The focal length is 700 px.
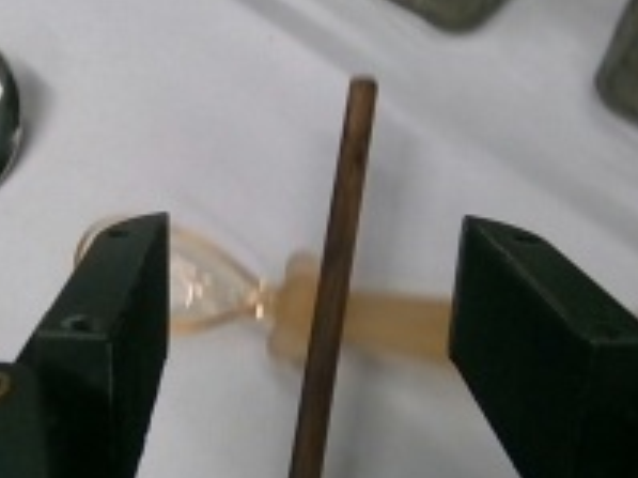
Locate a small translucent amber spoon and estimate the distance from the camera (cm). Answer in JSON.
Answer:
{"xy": [238, 293], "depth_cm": 17.5}

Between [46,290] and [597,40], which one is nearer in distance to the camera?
[46,290]

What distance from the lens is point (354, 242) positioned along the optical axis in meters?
0.174

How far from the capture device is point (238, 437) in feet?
0.524

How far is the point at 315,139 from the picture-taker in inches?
7.77

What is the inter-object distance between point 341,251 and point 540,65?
85mm

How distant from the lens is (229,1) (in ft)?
0.741

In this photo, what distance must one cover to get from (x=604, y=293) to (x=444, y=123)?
0.399ft

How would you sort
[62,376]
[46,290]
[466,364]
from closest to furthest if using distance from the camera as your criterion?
1. [62,376]
2. [466,364]
3. [46,290]

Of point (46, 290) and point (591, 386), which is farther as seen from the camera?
point (46, 290)

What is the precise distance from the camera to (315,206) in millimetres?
187

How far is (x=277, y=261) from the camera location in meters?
0.180

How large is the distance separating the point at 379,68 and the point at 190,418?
113 mm

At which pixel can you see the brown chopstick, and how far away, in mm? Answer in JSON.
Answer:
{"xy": [331, 312], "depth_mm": 163}

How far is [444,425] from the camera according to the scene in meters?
0.159

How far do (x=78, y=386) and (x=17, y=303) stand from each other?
122mm

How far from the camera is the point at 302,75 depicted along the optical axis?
20.9 centimetres

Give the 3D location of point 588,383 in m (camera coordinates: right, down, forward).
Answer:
(0.027, 0.014, 0.074)

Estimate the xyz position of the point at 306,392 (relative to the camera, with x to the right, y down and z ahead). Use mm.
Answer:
(-3, 34, 158)
